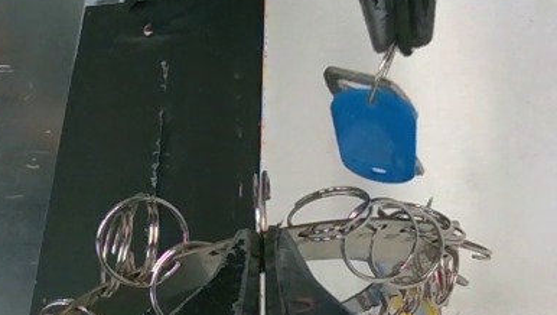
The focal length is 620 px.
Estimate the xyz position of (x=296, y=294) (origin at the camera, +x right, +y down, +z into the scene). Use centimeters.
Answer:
(0.3, 2.2, 10.1)

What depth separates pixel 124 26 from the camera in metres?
0.423

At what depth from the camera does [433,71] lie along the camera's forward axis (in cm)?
38.1

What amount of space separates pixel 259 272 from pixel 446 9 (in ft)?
1.068

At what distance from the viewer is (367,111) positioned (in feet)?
0.507

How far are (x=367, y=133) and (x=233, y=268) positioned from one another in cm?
6.1

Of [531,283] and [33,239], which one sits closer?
[531,283]

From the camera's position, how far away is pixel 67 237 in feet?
1.185

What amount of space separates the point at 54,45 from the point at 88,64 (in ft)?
0.111

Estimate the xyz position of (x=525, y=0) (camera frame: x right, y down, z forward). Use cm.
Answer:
(15.6, -9.9, 39.5)

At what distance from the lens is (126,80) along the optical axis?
0.404 m

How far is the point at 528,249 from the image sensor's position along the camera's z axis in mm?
327

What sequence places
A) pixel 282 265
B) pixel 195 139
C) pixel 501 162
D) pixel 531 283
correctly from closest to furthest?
pixel 282 265
pixel 531 283
pixel 501 162
pixel 195 139

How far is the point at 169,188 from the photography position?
1.206 ft

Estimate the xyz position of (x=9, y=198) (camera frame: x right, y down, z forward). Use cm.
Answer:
(-16.5, 2.5, 37.8)

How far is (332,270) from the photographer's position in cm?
33.0

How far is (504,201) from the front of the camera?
1.116ft

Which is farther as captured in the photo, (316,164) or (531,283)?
(316,164)

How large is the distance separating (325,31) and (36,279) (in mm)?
232

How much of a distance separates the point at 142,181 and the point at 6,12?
179mm

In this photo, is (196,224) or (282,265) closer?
(282,265)

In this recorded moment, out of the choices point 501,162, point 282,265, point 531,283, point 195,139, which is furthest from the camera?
point 195,139

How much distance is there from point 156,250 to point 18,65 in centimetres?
17.6
